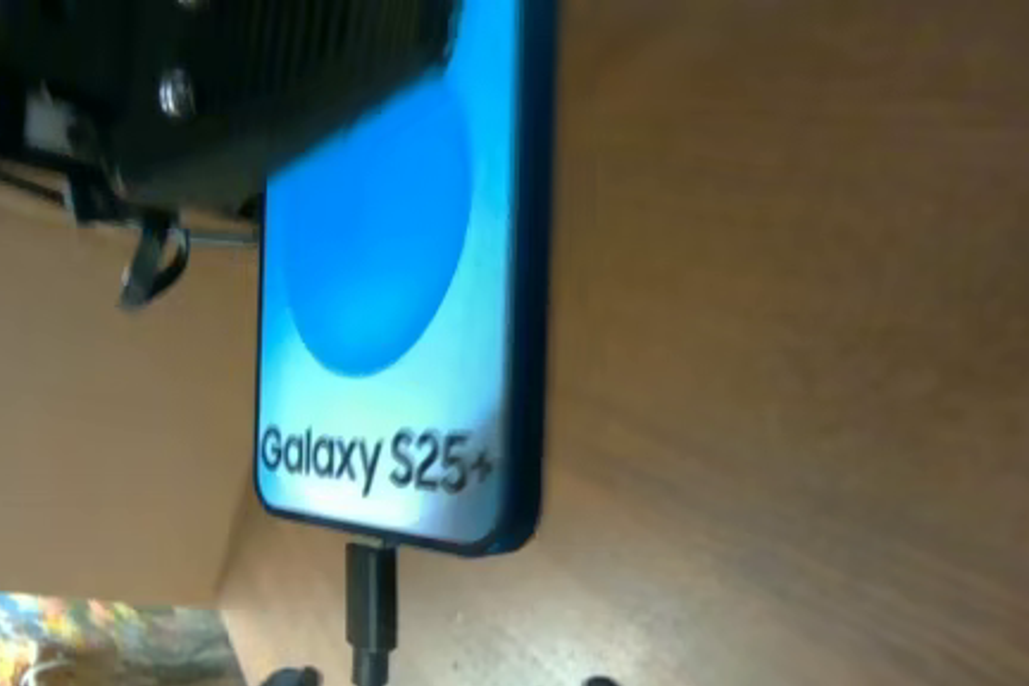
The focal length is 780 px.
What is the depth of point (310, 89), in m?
0.129
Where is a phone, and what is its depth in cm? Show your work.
Position in the image: (401, 353)
Opposite edges: (395, 539), (411, 87)
Size in pixels = √((411 − 395)² + (539 − 87)²) = 452 px
Physical size ≈ 7.2 cm
Distance from the camera = focal length × physical size / size in pixels = 780 × 7.2 / 452 = 12.4 cm
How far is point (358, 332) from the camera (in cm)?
13.3
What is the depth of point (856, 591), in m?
0.277
